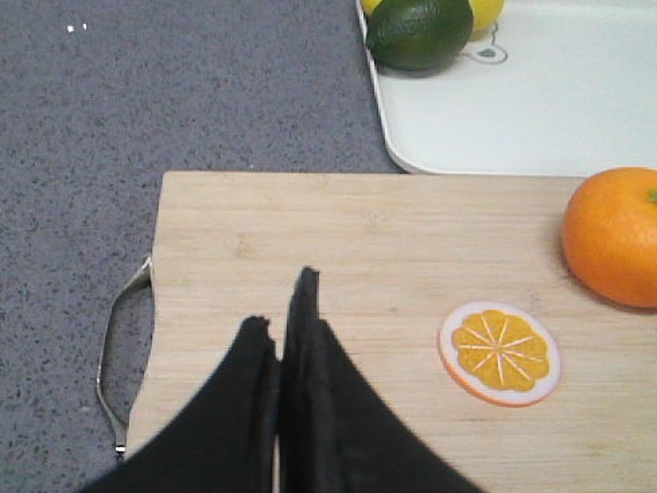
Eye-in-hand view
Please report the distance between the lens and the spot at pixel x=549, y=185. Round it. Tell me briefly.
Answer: Approximately 0.42 meters.
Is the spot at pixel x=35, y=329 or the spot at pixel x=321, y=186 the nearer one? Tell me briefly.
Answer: The spot at pixel x=35, y=329 is closer.
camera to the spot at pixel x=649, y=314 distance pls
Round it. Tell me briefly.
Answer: Estimated at 0.36 meters.
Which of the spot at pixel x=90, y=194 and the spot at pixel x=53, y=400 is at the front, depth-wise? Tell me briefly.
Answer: The spot at pixel x=53, y=400 is nearer.
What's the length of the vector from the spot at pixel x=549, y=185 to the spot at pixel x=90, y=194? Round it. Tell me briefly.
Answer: 0.28 meters
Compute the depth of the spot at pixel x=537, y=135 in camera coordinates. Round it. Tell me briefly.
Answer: Looks like 0.48 meters.
